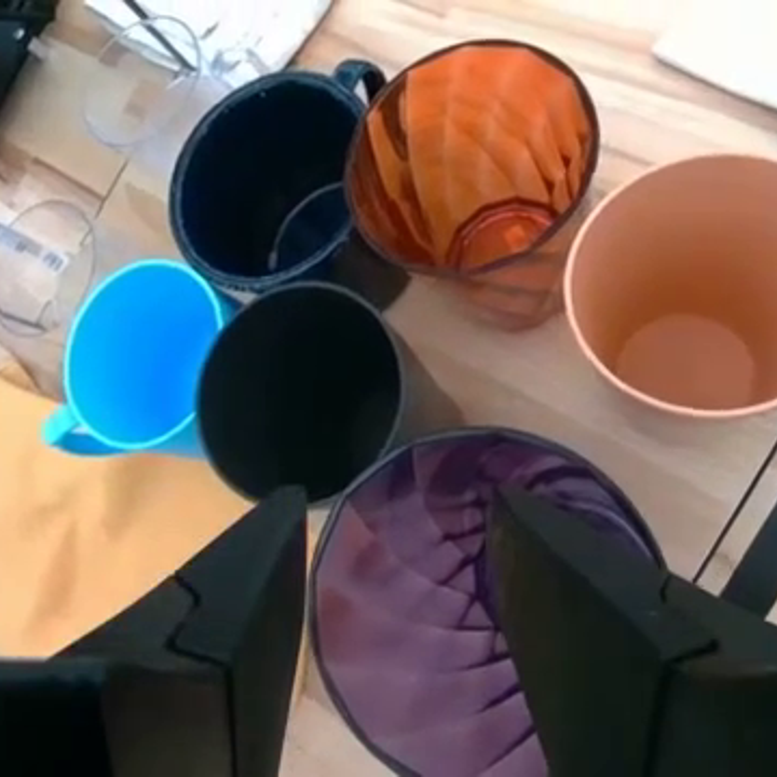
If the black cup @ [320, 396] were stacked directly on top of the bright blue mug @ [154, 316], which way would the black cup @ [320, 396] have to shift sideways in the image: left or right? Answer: left
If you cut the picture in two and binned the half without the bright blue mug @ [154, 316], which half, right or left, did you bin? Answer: right
